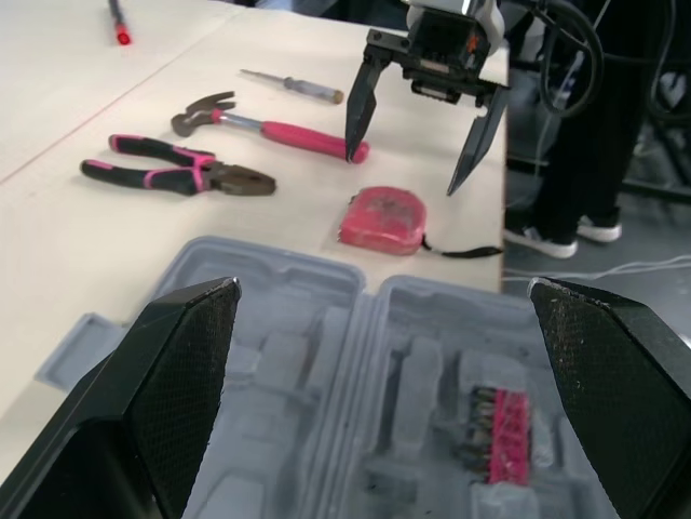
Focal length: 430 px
**Question:** The spot at column 254, row 296 from the spot at column 377, row 481, distance?
a. 12.9 centimeters b. 25.0 centimeters
**Answer:** a

**Question:** depth of the spot at column 254, row 296
a. 15.2 centimeters b. 46.8 centimeters c. 81.9 centimeters d. 26.7 centimeters
**Answer:** d

**Question:** For this image, determine the depth of the spot at column 414, row 428.
a. 10.5 centimeters b. 21.5 centimeters c. 91.2 centimeters d. 44.3 centimeters
**Answer:** b

**Question:** is the spot at column 507, row 354 nearer to camera compared to the spot at column 301, row 112
a. No b. Yes
**Answer:** b

**Question:** What distance is the spot at column 246, row 407 from the camera at?
a. 21.9 centimeters b. 35.9 centimeters c. 13.4 centimeters d. 8.2 centimeters
**Answer:** a

